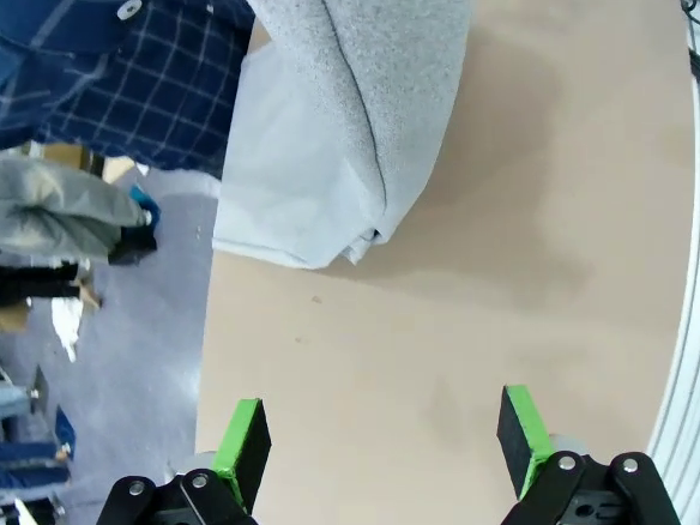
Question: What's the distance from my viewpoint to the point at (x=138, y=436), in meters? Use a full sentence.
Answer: The picture puts the point at (x=138, y=436) at a depth of 2.04 m.

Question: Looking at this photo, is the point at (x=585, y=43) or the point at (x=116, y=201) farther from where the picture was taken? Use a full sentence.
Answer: Between the point at (x=585, y=43) and the point at (x=116, y=201), the greater distance from the camera belongs to the point at (x=116, y=201).

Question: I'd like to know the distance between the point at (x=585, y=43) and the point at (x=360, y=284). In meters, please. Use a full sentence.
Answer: Going straight from the point at (x=585, y=43) to the point at (x=360, y=284) covers 0.37 m.

